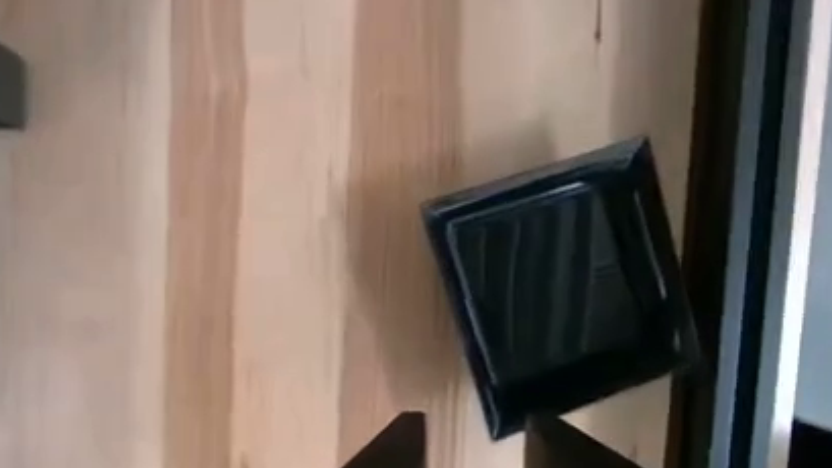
Prompt: Please report the left/right offset of the square plate near x=566, y=285 from the gripper.
Response: right: 0.028 m

Prompt: Project the fingertip-to-square plate near x=566, y=285 vector onto the approach axis: how long is it?
Response: 0.074 m

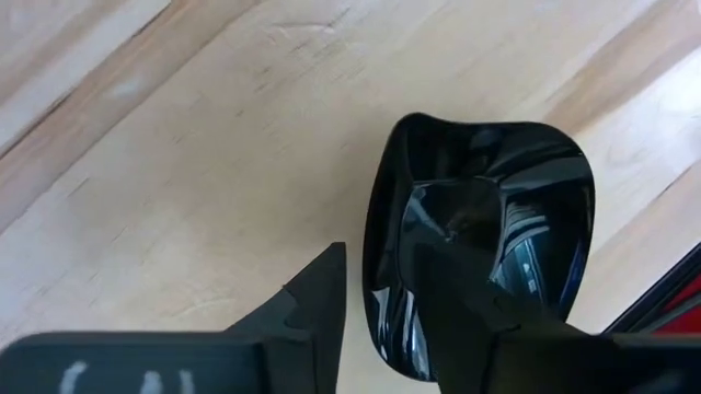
Prompt: Please report the left/right offset of the small plate near x=482, y=231 from the gripper.
Response: right: 0.031 m

Prompt: Project the fingertip-to-small plate near x=482, y=231 vector onto the approach axis: how long is it?
Response: 0.006 m

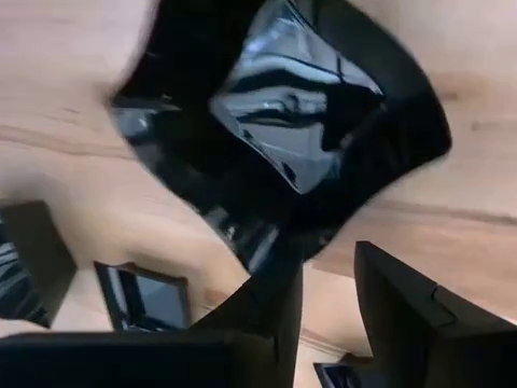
Prompt: Please report the left/right offset of the glossy black wavy-edged dish near x=283, y=119 from the gripper.
Response: left: 0.016 m

Prompt: Project the fingertip-to-glossy black wavy-edged dish near x=283, y=119 vector onto the approach axis: how long is it?
Response: 0.029 m

